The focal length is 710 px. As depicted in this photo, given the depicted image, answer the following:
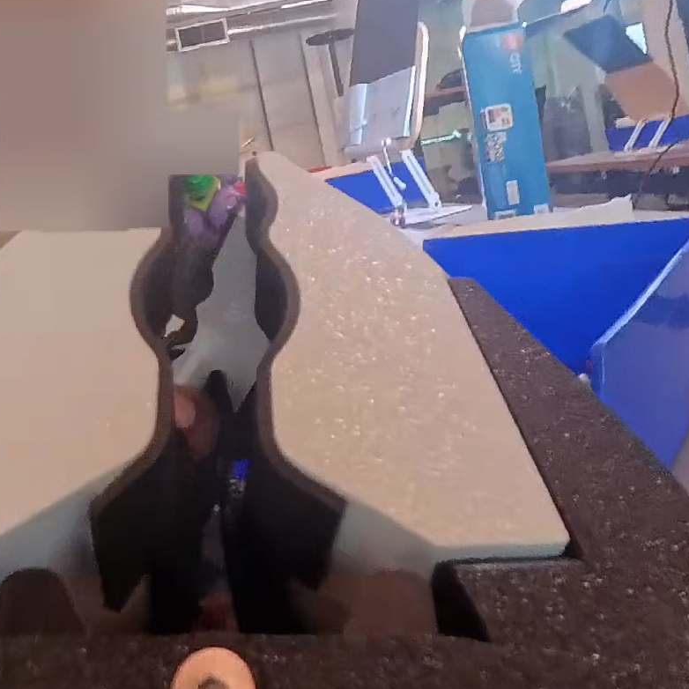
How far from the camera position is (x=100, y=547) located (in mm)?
72

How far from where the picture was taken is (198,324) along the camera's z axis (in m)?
0.180

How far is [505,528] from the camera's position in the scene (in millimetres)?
73

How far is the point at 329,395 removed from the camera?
0.082 m

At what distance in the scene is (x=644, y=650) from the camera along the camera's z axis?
67 millimetres

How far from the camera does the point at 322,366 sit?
8.5 cm

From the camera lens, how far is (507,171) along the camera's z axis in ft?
2.930

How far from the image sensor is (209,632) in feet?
0.661
